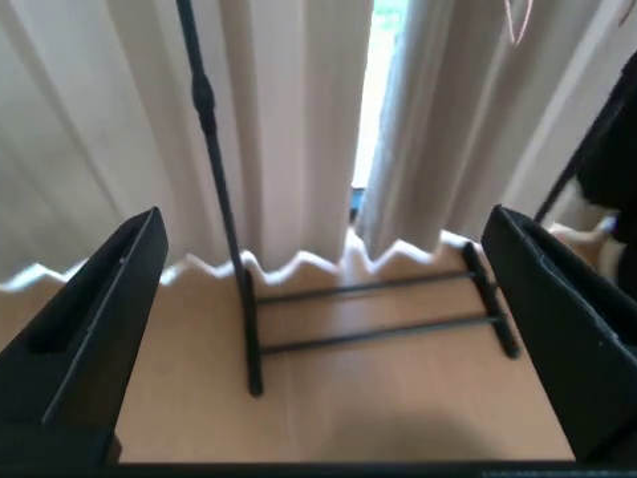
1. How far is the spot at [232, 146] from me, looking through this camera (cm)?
103.3 centimeters
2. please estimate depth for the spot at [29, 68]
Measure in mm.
816 millimeters
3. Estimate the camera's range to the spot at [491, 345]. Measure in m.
1.308 meters
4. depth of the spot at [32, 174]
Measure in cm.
104.6 centimeters
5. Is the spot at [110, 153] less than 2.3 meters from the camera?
yes
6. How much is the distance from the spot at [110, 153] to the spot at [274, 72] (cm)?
43.4 centimeters
